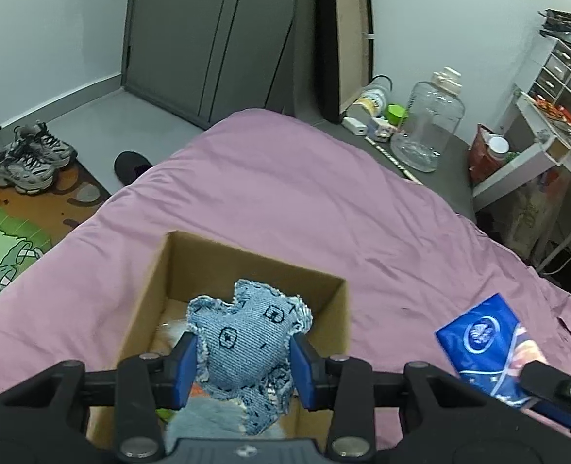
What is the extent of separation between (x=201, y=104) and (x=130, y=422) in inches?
55.09

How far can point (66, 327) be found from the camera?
273 millimetres

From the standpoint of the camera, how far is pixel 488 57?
31.53 inches

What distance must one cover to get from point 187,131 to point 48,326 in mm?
1178

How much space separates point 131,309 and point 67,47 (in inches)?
48.71

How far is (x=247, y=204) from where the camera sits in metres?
0.446

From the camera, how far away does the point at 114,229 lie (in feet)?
1.184

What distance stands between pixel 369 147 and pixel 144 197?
48.4 cm

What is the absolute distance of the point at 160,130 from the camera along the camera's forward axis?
4.216 feet

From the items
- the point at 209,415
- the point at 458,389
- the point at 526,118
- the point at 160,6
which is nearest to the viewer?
the point at 458,389

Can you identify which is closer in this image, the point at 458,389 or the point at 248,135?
the point at 458,389

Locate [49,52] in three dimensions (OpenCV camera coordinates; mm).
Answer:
(-814, -666, 967)

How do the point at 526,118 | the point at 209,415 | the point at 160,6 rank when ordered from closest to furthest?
the point at 209,415 → the point at 526,118 → the point at 160,6

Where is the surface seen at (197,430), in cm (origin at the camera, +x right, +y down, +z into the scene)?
(-5.0, 11.8, 18.7)

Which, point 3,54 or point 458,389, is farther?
point 3,54

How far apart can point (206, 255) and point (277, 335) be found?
6.05 inches

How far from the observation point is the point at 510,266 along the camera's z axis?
524 millimetres

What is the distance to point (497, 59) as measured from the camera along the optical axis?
0.790 m

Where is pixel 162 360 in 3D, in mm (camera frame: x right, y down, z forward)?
(-36, 38, 98)

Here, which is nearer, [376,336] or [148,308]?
[148,308]

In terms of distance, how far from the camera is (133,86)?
139.8cm

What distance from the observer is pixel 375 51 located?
948 mm

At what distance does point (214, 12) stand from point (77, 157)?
0.692 metres
